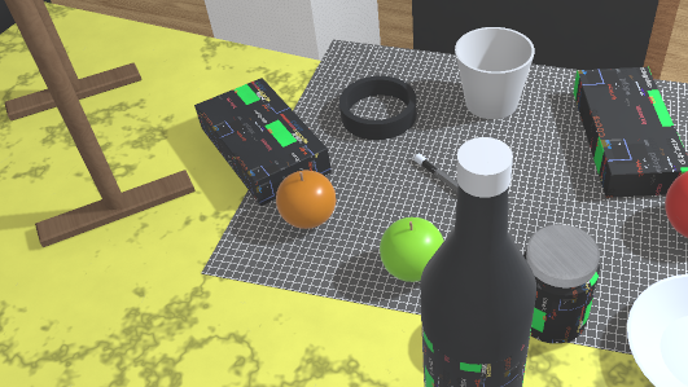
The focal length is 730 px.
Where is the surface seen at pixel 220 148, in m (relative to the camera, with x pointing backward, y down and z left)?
(-0.851, -0.051, 0.137)

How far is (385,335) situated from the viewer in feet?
2.20

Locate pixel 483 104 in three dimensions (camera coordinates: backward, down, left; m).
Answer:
(-0.847, -0.105, -0.163)

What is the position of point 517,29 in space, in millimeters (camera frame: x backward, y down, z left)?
(-2073, -473, -498)

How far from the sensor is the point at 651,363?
604 millimetres

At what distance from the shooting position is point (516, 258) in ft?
1.44

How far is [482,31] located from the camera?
2.830 ft

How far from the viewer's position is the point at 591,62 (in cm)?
203.9

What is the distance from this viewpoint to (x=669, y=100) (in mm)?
859

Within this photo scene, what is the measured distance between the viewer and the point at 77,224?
31.26 inches

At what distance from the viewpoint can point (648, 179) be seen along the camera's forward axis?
2.417 ft

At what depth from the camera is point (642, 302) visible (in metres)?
0.64
